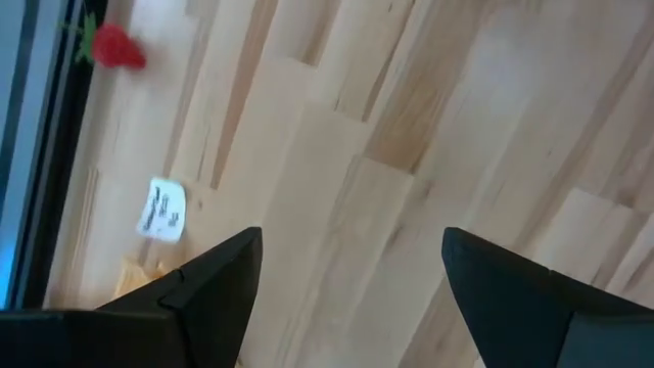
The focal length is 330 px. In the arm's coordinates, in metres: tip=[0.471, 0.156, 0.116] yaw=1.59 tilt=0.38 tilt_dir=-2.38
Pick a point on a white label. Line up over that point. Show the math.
White label: at (161, 220)
Spot straight below the gripper: (391, 202)
Offset right in the image ≈ -0.186 m
Offset up in the image ≈ -0.018 m
Image right, in the arm's axes = (cos(yaw), sin(yaw)) = (cos(1.59), sin(1.59)) = (-0.019, 1.000)
Image up, in the arm's axes = (-sin(yaw), cos(yaw)) = (-1.000, -0.019)
Move = offset right × image right + offset up × image up = -0.186 × (-0.019, 1.000) + (-0.018) × (-1.000, -0.019) = (0.022, -0.186) m
New position = tip + move = (0.471, 0.156) + (0.022, -0.186) = (0.493, -0.030) m
Distance to move = √(0.022² + (-0.186)²) = 0.187 m
Lined up before the move (within 0.02 m)? 0.187 ≥ 0.02, so no
